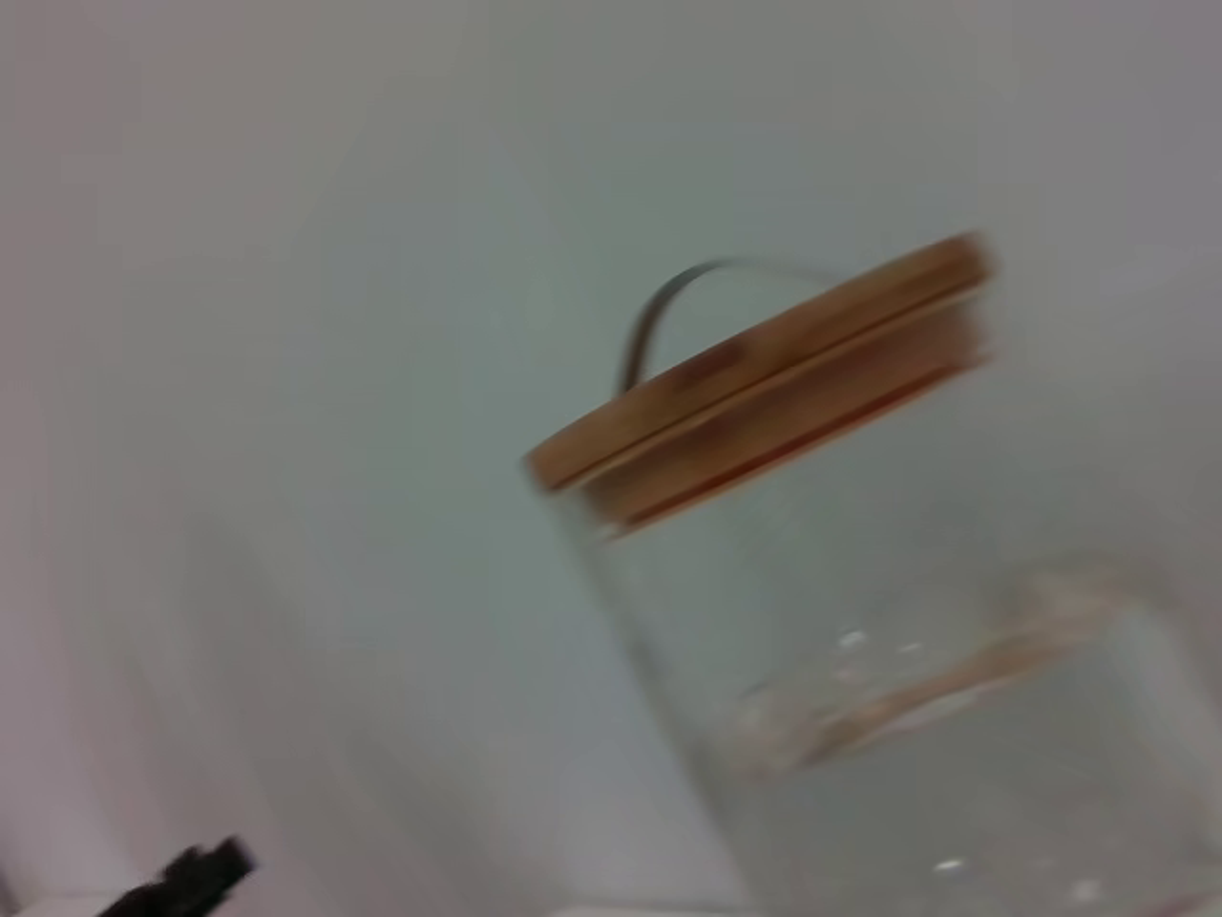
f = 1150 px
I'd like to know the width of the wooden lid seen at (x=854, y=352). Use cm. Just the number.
3.3
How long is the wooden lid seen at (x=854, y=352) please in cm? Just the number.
11.9
